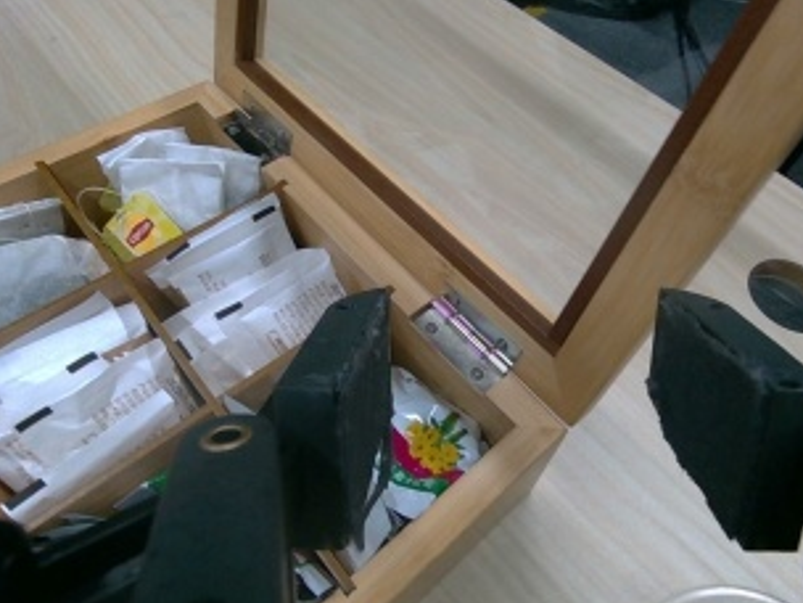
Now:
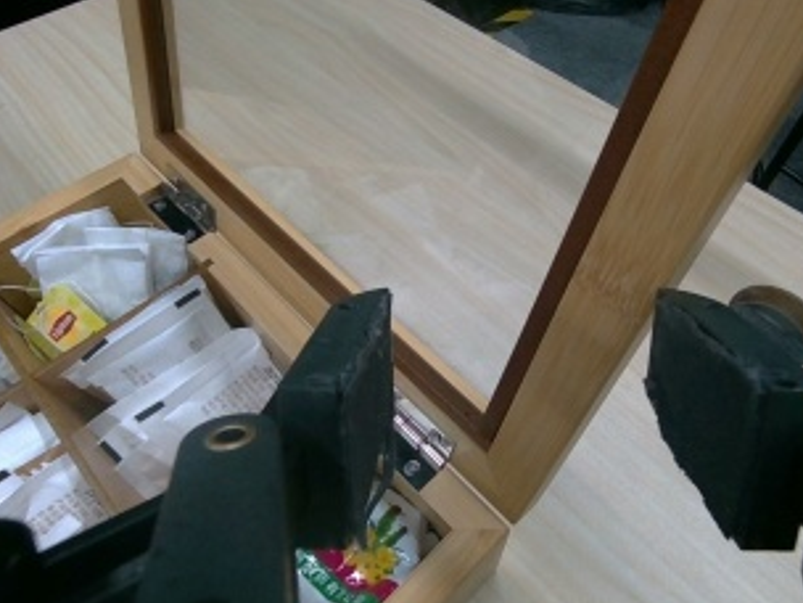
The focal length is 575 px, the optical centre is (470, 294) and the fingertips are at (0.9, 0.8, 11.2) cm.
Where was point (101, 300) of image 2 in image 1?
[177, 211]
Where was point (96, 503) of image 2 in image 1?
[173, 392]
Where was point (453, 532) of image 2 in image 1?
[517, 428]
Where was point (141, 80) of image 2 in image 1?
[230, 6]
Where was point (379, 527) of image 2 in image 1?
[442, 427]
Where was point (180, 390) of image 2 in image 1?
[255, 296]
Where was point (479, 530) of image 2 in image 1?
[541, 427]
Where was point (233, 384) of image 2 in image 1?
[302, 296]
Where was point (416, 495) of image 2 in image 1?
[479, 400]
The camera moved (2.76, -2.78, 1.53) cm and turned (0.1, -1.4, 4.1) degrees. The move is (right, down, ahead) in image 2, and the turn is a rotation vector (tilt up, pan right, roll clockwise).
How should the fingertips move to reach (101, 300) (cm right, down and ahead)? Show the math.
In image 1: (177, 211)
Lens distortion: small
Without the rotation = (177, 211) rotated by (-0.1, 1.4, -4.1) degrees = (189, 233)
Disparity in x = 189 - 101 = 88 px
Pixels from centre = 189 - 470 = -281 px
Depth = (focal length * move right - pixels from centre * move ahead) / disparity = (575 * 2.76 - (-281) * 1.53) / 88 = (1587 - (-429.93)) / 88 = 2016.93 / 88 = 22.9 cm
Right of the camera = (x - centre x) * depth / focal length = (101 - 470) * 22.9 / 575 = -14.7 cm
Down from the camera = (y - centre y) * depth / focal length = (300 - 294) * 22.9 / 575 = 0.2 cm
From the fingertips = (right, down, depth) - fingertips = (-14.7, 0.2, 22.9) - (0.9, 0.8, 11.2) = (-15.6, -0.6, 11.7) cm
Between the fingers? no
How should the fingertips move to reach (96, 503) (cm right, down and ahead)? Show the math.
In image 1: (173, 392)
Lens distortion: small
Without the rotation = (173, 392) rotated by (-0.1, 1.4, -4.1) degrees = (198, 412)
Disparity in x = 198 - 96 = 102 px
Pixels from centre = 198 - 470 = -272 px
Depth = (focal length * move right - pixels from centre * move ahead) / disparity = (575 * 2.76 - (-272) * 1.53) / 102 = (1587 - (-416.16)) / 102 = 2003.16 / 102 = 19.6 cm
Right of the camera ~ -12.9 cm
Down from the camera ~ 7.2 cm
From the fingertips = (right, down, depth) - fingertips = (-12.9, 7.2, 19.6) - (0.9, 0.8, 11.2) = (-13.8, 6.4, 8.4) cm
Between the fingers? no
